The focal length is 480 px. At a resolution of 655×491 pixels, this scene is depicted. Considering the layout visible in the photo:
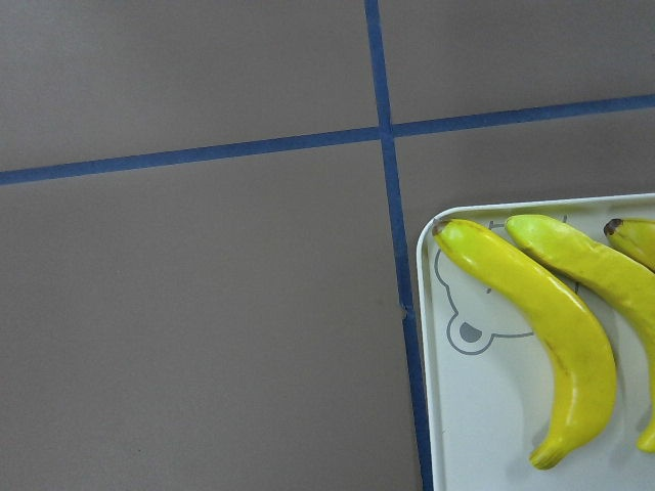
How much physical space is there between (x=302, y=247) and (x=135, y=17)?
0.214 meters

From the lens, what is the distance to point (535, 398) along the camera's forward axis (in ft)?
1.174

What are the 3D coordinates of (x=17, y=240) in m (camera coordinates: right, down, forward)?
(-0.237, -0.006, 0.362)

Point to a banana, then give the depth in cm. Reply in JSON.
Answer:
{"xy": [531, 317], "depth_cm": 32.9}

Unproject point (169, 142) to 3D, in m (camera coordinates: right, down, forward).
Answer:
(-0.120, -0.080, 0.360)

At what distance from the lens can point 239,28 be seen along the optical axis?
0.357 m

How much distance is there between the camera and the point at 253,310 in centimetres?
36.1

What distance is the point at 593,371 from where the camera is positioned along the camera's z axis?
32.6 centimetres

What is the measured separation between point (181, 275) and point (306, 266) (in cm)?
9.5

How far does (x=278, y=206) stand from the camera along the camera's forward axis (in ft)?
1.179

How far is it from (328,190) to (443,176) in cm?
8.7

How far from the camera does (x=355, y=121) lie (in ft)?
1.173

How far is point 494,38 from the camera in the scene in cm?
35.5

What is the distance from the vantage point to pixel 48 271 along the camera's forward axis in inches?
14.27

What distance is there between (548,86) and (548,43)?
0.105ft
